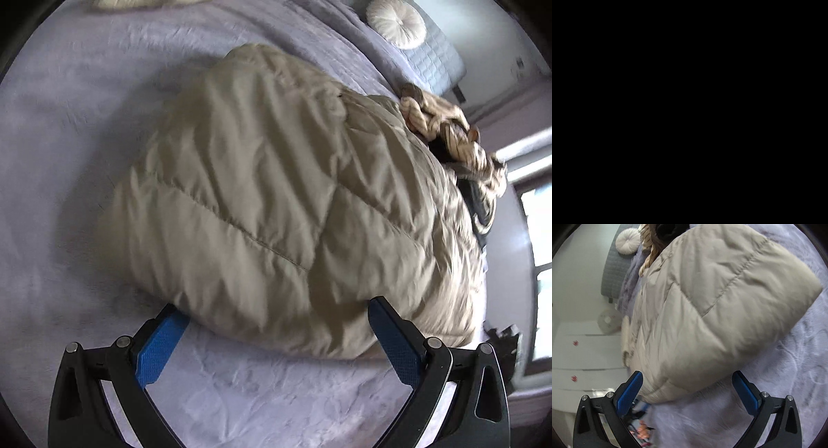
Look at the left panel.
1. How much distance separates the camera from the beige quilted puffer jacket near (277, 199), in centimetres? No need to be exact.
About 11 centimeters
2. How much distance separates the camera from the point at (161, 186), in centimetres? No need to be exact.
About 9 centimeters
3. How much distance separates the camera from the point at (363, 132), in centimetres? No need to be exact.
About 14 centimeters
4. How much distance separates the camera from the point at (289, 241), in centimetres? No need to be exact.
About 11 centimeters
